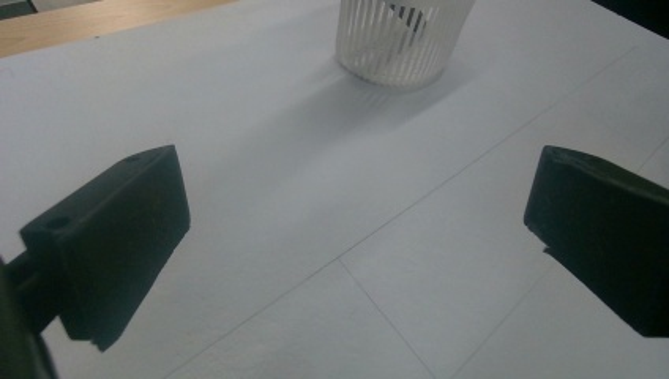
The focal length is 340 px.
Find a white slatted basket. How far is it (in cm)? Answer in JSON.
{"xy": [403, 38], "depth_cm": 27.5}
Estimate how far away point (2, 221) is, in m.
0.204
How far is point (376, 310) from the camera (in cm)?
20.3
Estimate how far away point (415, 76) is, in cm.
31.2
